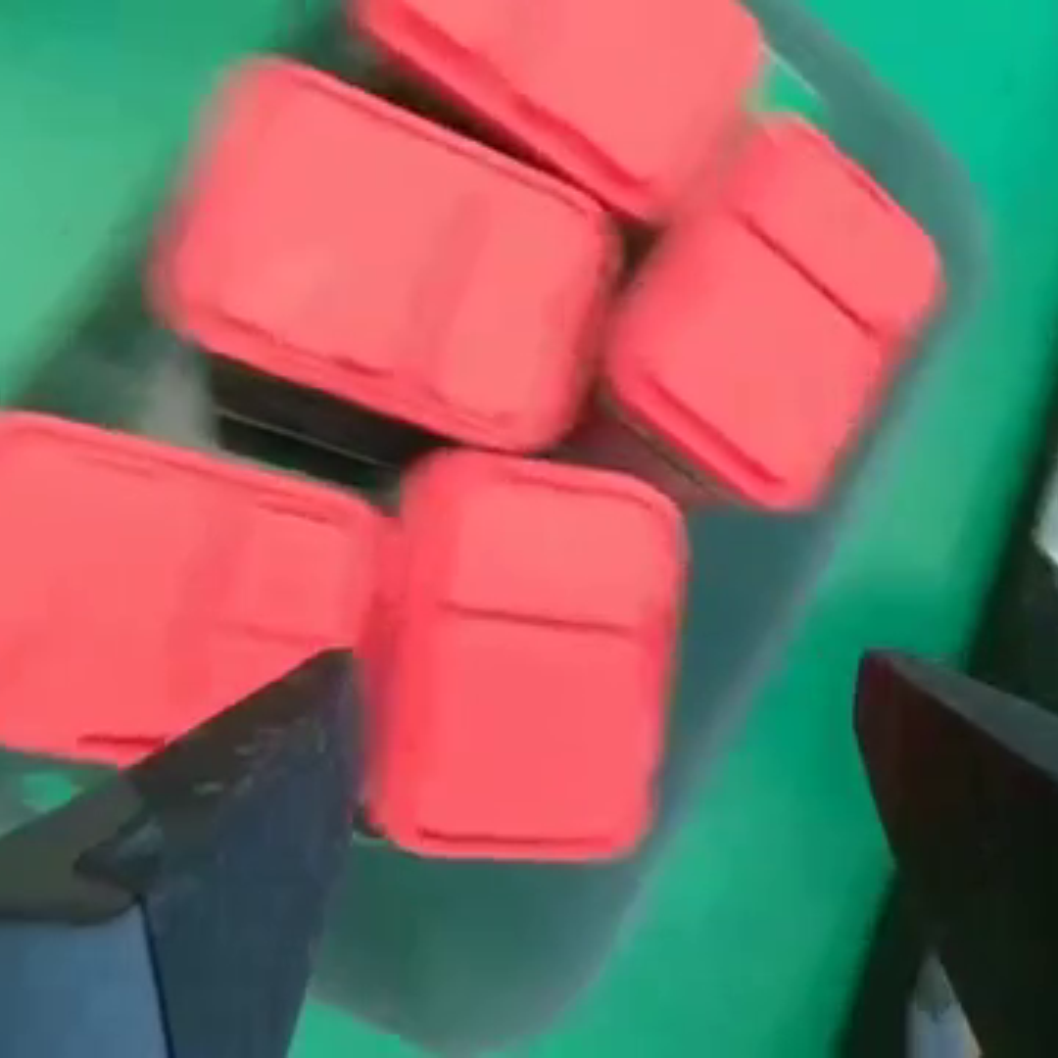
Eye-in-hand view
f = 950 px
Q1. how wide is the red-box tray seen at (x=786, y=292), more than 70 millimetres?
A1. No.

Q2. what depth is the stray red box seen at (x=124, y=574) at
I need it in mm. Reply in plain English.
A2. Approximately 139 millimetres.

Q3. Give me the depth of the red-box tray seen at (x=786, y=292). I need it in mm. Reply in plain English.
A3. Maybe 178 millimetres.

